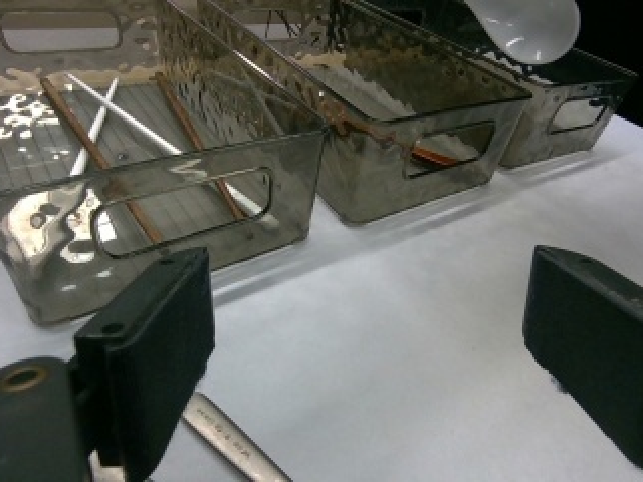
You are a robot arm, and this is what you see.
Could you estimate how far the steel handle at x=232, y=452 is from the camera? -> Approx. 16.9 centimetres
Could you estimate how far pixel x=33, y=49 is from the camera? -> Approx. 34.8 centimetres
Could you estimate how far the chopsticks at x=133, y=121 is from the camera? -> Approx. 32.6 centimetres
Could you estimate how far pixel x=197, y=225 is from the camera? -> Approx. 26.5 centimetres
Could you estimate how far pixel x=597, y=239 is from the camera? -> Approx. 31.8 centimetres
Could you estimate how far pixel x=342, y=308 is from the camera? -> Approx. 23.4 centimetres
